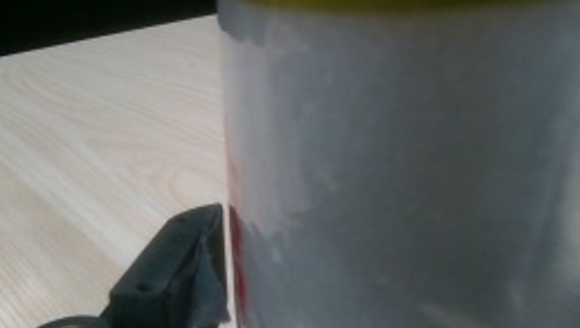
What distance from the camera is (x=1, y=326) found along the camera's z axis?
189 millimetres

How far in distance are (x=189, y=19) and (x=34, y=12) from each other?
17.9 cm

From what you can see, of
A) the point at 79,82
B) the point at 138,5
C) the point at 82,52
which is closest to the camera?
the point at 79,82

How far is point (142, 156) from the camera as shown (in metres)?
0.31

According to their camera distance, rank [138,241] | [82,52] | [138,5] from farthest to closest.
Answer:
[138,5] > [82,52] > [138,241]

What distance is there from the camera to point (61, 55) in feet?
1.79

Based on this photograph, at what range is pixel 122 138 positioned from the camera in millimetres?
342

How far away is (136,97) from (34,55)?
0.22 m

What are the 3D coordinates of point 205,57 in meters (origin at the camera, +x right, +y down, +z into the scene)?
(-0.083, -0.105, 0.503)

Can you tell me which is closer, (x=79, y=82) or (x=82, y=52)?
(x=79, y=82)

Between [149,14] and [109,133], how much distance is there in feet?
1.23

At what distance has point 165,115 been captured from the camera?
1.222 ft

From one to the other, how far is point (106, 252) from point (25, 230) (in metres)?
0.05

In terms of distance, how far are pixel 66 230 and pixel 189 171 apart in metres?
0.07

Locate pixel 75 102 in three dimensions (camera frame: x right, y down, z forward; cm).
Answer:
(-17.4, -4.9, 41.1)

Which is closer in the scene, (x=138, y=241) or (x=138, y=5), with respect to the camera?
(x=138, y=241)

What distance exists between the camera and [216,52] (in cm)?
51.7

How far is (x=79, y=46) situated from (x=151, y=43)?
0.08 m

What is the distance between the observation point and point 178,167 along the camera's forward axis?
296mm

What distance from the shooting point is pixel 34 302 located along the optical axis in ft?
0.66

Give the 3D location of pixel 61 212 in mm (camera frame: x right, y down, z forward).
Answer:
(-120, 26, 261)

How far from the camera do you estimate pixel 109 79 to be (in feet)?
1.50

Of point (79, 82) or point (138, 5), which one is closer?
point (79, 82)
